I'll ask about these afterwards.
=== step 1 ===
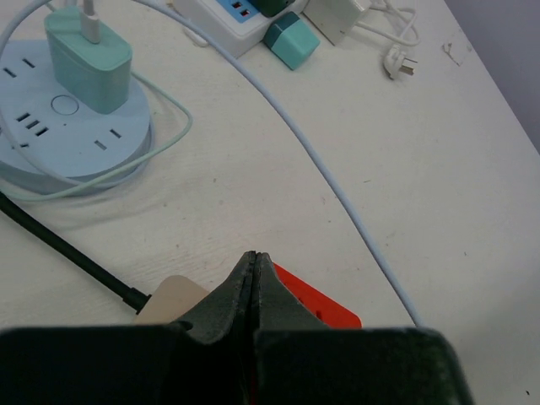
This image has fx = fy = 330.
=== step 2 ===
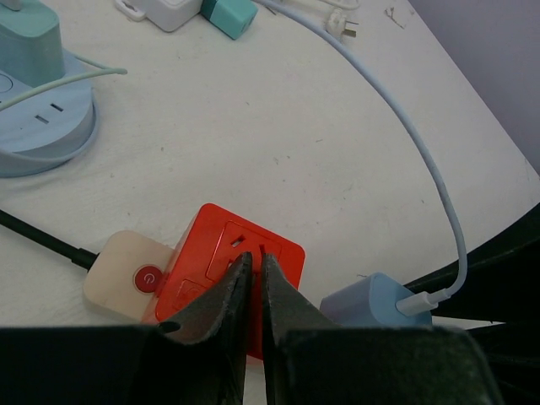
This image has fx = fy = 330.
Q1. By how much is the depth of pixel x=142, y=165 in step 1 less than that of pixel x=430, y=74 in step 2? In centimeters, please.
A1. 28.3 cm

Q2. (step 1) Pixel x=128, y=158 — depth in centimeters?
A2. about 20.6 cm

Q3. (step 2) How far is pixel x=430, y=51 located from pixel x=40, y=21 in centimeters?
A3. about 55.7 cm

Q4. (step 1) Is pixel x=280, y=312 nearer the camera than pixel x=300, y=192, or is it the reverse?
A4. pixel x=280, y=312

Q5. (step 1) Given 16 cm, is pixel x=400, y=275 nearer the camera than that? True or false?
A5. false

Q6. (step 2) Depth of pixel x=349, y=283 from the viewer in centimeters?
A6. about 28.5 cm

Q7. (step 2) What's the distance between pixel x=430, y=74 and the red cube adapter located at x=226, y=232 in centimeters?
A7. about 49.9 cm

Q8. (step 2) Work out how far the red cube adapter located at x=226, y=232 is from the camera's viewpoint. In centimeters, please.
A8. about 15.6 cm

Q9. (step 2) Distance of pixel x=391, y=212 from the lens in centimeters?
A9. about 34.5 cm

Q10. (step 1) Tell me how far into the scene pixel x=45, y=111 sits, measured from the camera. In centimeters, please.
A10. about 19.4 cm

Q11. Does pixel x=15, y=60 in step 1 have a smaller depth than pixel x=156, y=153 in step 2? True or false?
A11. true

